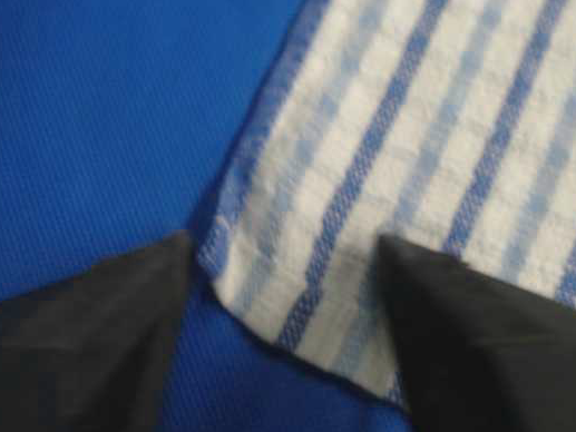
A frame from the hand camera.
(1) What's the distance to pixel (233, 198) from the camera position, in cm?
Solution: 14.4 centimetres
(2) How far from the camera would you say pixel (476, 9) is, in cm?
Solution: 16.2 centimetres
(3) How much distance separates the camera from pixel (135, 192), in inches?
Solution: 5.7 inches
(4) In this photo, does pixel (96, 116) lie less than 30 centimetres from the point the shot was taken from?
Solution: yes
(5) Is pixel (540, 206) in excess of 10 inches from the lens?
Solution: no
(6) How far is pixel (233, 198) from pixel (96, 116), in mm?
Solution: 34 millimetres
